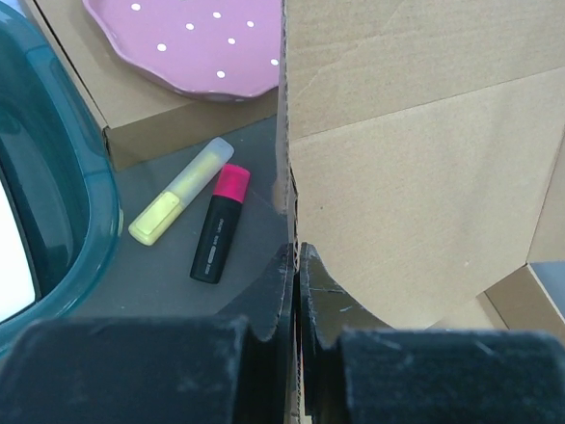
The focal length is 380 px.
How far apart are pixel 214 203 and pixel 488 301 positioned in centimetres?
30.0

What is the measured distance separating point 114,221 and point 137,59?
13.2 cm

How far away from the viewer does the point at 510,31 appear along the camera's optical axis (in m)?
0.196

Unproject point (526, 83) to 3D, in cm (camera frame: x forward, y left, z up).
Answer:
(22.4, -15.1, 8.0)

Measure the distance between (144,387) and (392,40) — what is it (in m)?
0.166

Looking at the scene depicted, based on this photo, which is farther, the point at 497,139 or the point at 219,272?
the point at 219,272

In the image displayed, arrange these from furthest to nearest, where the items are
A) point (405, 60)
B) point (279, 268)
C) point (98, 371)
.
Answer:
1. point (405, 60)
2. point (279, 268)
3. point (98, 371)

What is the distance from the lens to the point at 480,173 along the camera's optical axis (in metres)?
0.237

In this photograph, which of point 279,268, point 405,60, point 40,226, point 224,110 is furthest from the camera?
point 224,110

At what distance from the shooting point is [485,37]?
0.188m

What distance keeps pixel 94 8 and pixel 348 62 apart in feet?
0.762

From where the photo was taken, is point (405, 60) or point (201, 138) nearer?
point (405, 60)

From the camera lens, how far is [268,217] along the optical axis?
35.2 centimetres

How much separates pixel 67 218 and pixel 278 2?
26.9 centimetres

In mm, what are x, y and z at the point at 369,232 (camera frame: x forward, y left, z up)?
(205, -48, -11)

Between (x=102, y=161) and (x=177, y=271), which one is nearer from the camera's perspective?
(x=102, y=161)

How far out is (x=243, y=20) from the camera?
0.334 metres

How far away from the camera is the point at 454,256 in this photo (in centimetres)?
25.9

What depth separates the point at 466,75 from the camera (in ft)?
0.633

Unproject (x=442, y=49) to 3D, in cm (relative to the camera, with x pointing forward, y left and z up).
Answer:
(17.5, -7.6, 7.8)

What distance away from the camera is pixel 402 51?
16.4cm

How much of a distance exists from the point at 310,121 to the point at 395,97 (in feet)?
0.160

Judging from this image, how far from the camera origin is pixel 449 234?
0.807ft
